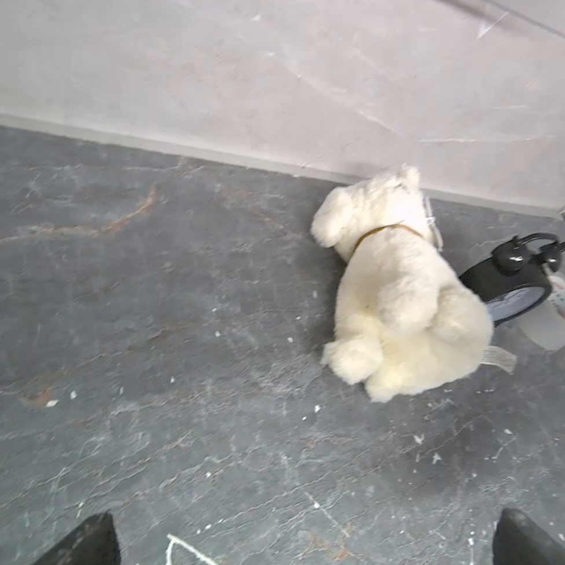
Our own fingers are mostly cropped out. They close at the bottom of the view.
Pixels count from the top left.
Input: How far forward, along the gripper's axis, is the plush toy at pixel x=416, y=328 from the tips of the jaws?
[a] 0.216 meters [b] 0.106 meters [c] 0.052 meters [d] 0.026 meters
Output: a
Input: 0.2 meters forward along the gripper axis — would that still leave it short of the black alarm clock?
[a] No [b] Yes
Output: b
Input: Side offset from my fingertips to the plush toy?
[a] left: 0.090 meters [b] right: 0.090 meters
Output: b
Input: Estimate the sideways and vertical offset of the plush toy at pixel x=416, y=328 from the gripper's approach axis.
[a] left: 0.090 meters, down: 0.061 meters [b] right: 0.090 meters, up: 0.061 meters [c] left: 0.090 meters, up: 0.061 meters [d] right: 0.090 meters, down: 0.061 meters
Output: d
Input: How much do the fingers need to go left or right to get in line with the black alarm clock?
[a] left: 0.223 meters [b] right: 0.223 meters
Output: b
